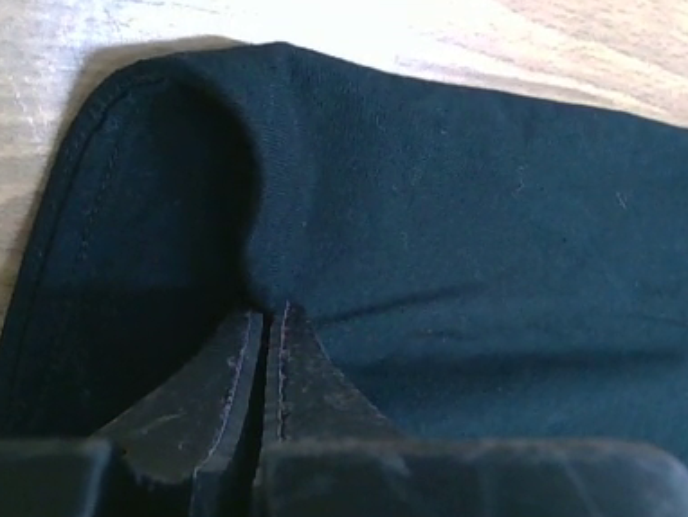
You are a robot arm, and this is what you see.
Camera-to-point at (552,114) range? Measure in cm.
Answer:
That's 18.9 cm.
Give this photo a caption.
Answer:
A gripper pinches a fold of dark fabric.
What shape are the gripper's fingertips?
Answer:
Tapered, narrowing towards the tips
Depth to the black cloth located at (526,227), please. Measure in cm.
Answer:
Its depth is about 19.5 cm.
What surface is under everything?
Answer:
A light wood-grain surface
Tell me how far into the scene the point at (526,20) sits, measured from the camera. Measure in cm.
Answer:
I'd estimate 17.7 cm.
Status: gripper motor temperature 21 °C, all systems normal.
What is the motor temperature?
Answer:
The gripper motor temperature is 21 °C.
